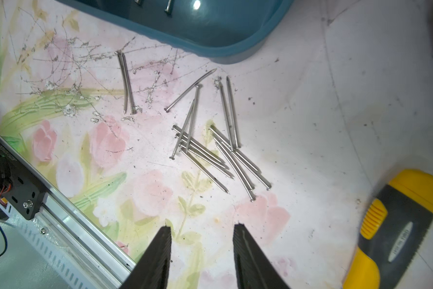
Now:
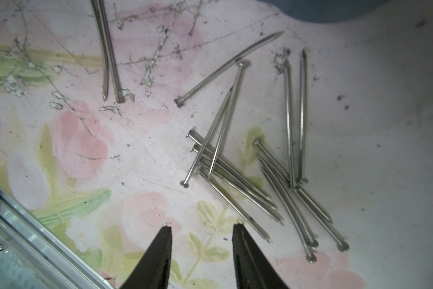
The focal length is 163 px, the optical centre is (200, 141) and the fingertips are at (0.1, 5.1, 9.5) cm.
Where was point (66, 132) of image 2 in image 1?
[99, 136]
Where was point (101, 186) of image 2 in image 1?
[120, 171]
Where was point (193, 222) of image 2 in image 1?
[180, 187]
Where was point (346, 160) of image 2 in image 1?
[260, 133]
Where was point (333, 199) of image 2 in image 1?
[258, 157]
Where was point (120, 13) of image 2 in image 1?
[134, 66]
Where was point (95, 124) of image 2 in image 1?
[118, 129]
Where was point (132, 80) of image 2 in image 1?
[140, 100]
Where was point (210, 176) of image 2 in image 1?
[187, 152]
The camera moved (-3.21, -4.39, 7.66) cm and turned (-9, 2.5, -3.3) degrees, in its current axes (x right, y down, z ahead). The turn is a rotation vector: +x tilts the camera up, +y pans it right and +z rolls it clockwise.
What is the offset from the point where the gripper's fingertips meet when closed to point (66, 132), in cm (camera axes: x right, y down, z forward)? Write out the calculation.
In image 1: (99, 136)
Lens distortion: small
Without the rotation = (99, 136) rotated by (9, -2.5, 3.3) degrees = (88, 103)
Disparity in y = 103 - 132 = -29 px
Pixels from centre = 103 - 141 = -38 px
Depth = (focal length * move down - pixels from centre * move ahead) / disparity = (163 * (-4.39) - (-38) * 7.66) / (-29) = (-715.57 - (-291.08)) / (-29) = -424.49 / (-29) = 14.6 cm
Right of the camera = (x - centre x) * depth / focal length = (66 - 200) * 14.6 / 163 = -12.0 cm
Down from the camera = (y - centre y) * depth / focal length = (132 - 141) * 14.6 / 163 = -0.8 cm
Offset = (right, down, depth) - fingertips = (-12.0, -0.8, 14.6) - (0.1, 5.1, 9.5) = (-12.1, -5.9, 5.1) cm
Between the fingers? no
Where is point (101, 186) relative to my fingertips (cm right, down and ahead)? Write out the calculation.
In image 1: (120, 171)
Lens distortion: small
Without the rotation = (120, 171) rotated by (9, -2.5, 3.3) degrees = (111, 141)
Disparity in y = 141 - 186 = -45 px
Pixels from centre = 141 - 141 = 0 px
Depth = (focal length * move down - pixels from centre * move ahead) / disparity = (163 * (-4.39) - 0 * 7.66) / (-45) = (-715.57 - 0) / (-45) = -715.57 / (-45) = 15.9 cm
Right of the camera ≈ -9.6 cm
Down from the camera ≈ 4.1 cm
Offset = (right, down, depth) - fingertips = (-9.6, 4.1, 15.9) - (0.1, 5.1, 9.5) = (-9.7, -1.0, 6.4) cm
Between the fingers? no
